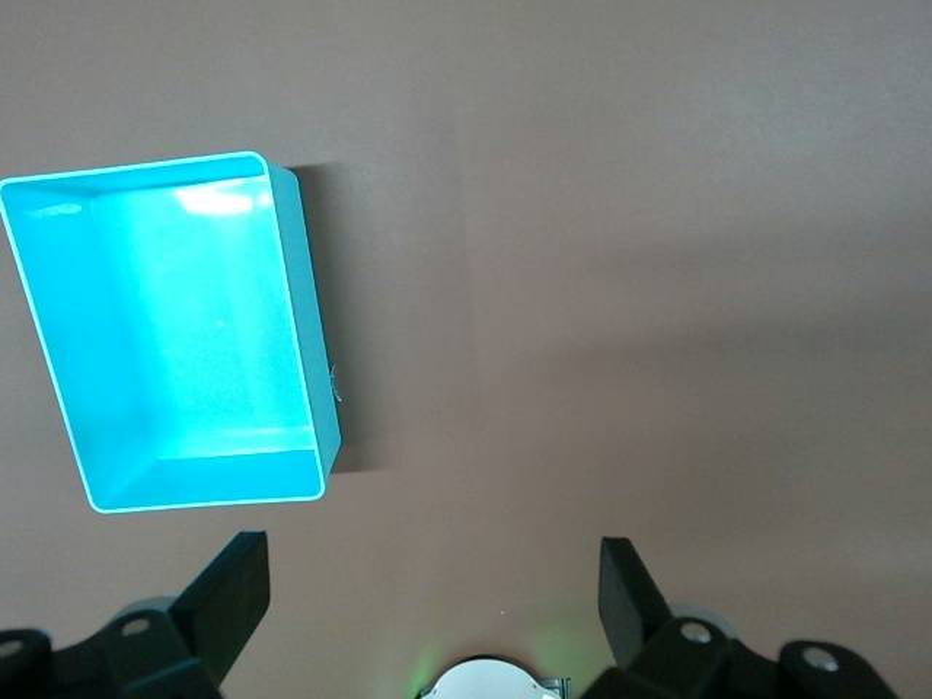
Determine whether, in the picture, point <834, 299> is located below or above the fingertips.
Above.
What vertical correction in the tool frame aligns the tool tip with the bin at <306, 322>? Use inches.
Up 2.4 inches.
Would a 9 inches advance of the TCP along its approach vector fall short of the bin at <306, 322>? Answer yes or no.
Yes.
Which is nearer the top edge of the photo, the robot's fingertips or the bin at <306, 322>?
The bin at <306, 322>.
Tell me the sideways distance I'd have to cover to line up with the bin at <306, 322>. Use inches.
Left 5.9 inches.
